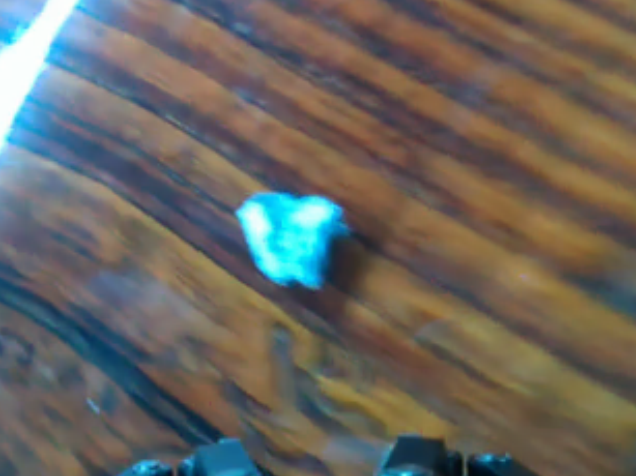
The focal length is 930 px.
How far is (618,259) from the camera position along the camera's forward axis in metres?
0.341

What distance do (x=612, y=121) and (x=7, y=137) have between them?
9.41 inches

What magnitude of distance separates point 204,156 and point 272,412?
103mm

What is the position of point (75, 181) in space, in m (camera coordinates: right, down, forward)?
(-0.097, -0.023, 0.377)

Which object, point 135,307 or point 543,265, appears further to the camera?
point 135,307

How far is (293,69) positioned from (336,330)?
0.103m

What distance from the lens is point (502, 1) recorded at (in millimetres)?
354

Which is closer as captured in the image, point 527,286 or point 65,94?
point 527,286

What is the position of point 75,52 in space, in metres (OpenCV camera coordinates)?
(-0.099, -0.076, 0.382)

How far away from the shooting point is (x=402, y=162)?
0.356 meters

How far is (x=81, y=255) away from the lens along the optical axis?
37.4 cm

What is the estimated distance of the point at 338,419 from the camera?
0.353 meters

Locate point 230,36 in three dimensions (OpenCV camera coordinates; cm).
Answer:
(-3.5, -8.1, 37.1)

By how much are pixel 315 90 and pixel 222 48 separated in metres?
0.042

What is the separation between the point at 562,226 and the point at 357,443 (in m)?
0.111

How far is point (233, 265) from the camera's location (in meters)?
0.364

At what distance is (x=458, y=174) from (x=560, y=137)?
0.131 feet

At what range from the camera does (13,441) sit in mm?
373

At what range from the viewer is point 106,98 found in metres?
0.378

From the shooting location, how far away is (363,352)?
35.3 centimetres
